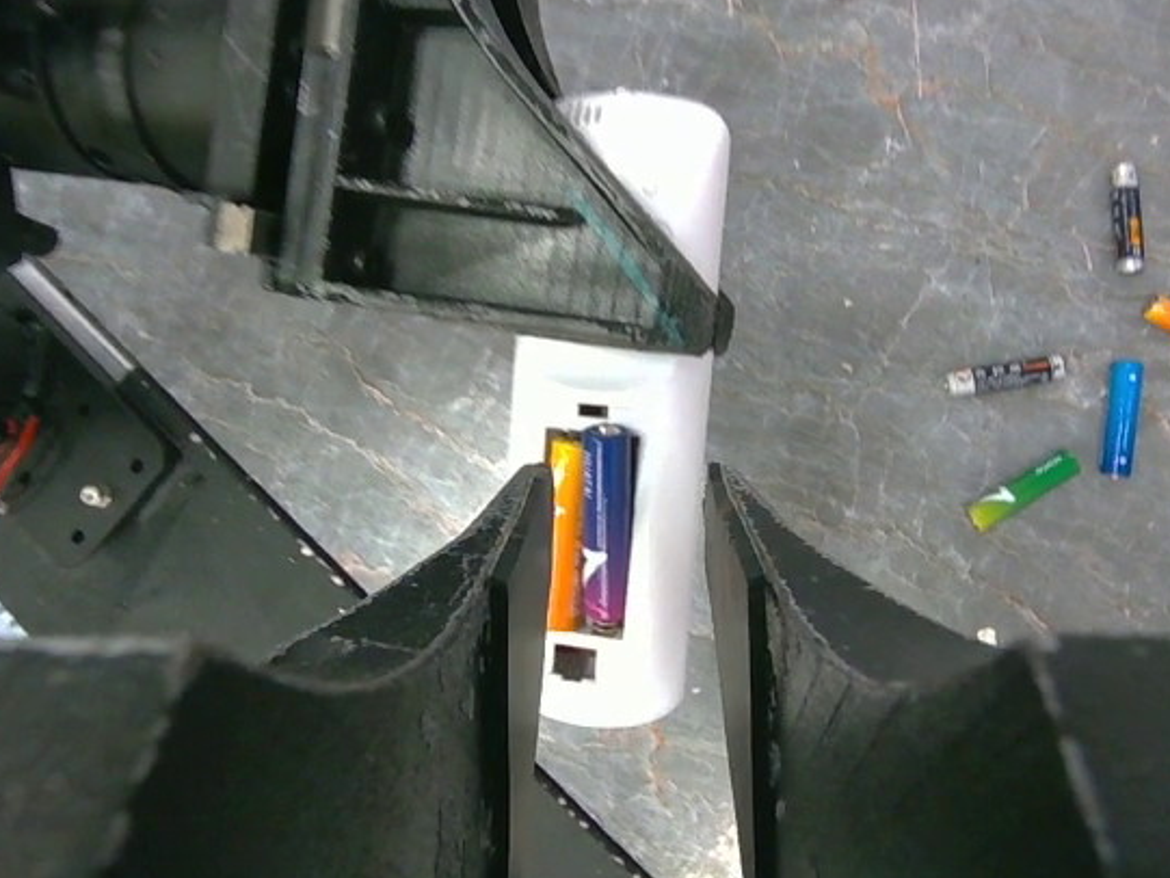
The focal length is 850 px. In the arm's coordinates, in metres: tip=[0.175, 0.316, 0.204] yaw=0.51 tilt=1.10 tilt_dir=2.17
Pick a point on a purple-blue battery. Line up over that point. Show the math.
Purple-blue battery: pixel (610, 444)
Going straight down, the gripper lands at: (655, 498)
Offset right in the picture ≈ -0.009 m
Offset up in the picture ≈ 0.011 m
Picture right, in the arm's axes = (cos(yaw), sin(yaw)) = (cos(0.51), sin(0.51)) = (0.873, 0.488)
Picture up, in the arm's axes = (-sin(yaw), cos(yaw)) = (-0.488, 0.873)
Move = offset right × picture right + offset up × picture up = -0.009 × (0.873, 0.488) + 0.011 × (-0.488, 0.873) = (-0.013, 0.005) m
Goal = tip + move = (0.175, 0.316) + (-0.013, 0.005) = (0.162, 0.321) m
Length of the move = √((-0.013)² + 0.005²) = 0.014 m
Already lined up (within 0.02 m)? 0.014 < 0.02, so yes
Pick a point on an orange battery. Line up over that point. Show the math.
Orange battery: pixel (1164, 314)
Going straight down, the gripper lands at: (655, 498)
Offset right in the picture ≈ 0.169 m
Offset up in the picture ≈ 0.072 m
Picture right, in the arm's axes = (cos(yaw), sin(yaw)) = (cos(0.51), sin(0.51)) = (0.873, 0.488)
Picture up, in the arm's axes = (-sin(yaw), cos(yaw)) = (-0.488, 0.873)
Move = offset right × picture right + offset up × picture up = 0.169 × (0.873, 0.488) + 0.072 × (-0.488, 0.873) = (0.112, 0.145) m
Goal = tip + move = (0.175, 0.316) + (0.112, 0.145) = (0.287, 0.461) m
Length of the move = √(0.112² + 0.145²) = 0.183 m
Already lined up (within 0.02 m)? 0.183 ≥ 0.02, so no
